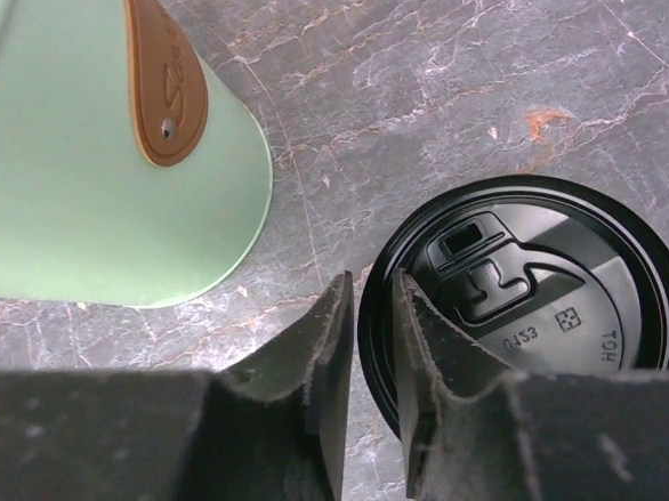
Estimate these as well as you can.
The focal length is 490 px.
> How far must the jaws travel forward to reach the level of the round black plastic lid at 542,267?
1.2 cm.
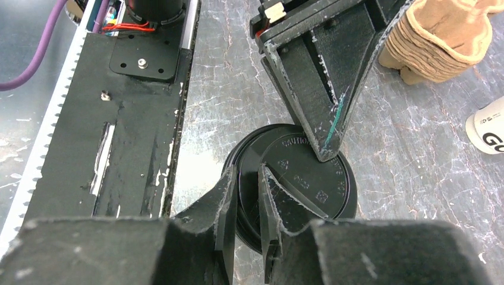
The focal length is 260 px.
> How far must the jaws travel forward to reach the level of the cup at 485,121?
14.7 cm.
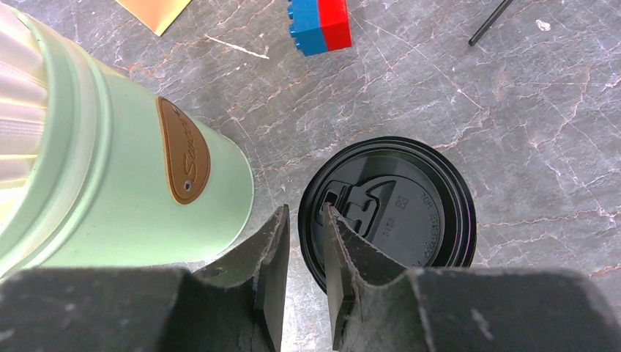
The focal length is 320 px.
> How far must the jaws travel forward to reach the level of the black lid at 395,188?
2.2 cm.
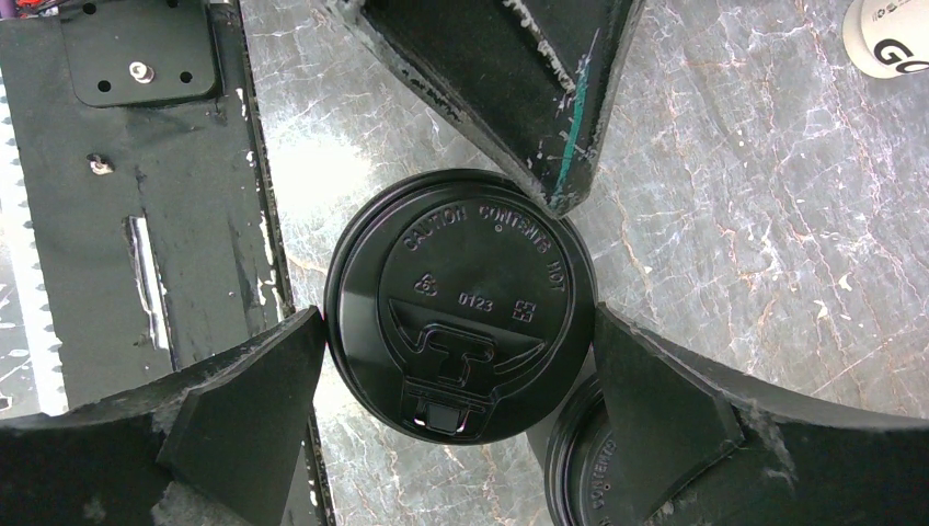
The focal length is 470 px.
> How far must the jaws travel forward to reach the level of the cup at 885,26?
21.2 cm.
